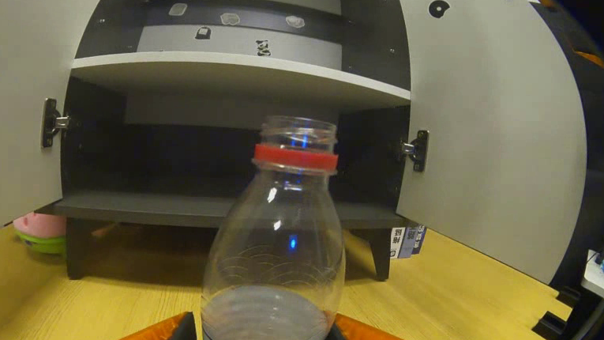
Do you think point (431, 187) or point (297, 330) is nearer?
point (297, 330)

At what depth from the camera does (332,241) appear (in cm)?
9.9

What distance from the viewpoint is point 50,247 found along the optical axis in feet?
0.781

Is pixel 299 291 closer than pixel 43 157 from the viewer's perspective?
Yes

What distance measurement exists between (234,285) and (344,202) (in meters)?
0.322

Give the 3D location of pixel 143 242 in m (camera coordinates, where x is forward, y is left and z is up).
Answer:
(0.374, 0.285, -0.146)

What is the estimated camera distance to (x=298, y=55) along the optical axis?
55.5cm

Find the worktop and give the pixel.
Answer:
(16,301)

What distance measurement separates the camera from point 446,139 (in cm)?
28.1

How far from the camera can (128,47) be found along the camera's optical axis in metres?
0.371

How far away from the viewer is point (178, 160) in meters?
0.512

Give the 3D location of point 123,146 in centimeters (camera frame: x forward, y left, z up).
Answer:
(44.0, 37.5, 6.8)

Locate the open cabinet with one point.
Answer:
(241, 76)

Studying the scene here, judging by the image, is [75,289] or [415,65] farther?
[415,65]

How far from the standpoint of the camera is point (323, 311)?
95mm

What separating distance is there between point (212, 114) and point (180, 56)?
278 mm

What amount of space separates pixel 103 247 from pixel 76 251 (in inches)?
3.78

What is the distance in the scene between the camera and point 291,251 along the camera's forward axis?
0.295 feet

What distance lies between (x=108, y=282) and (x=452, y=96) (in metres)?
0.538
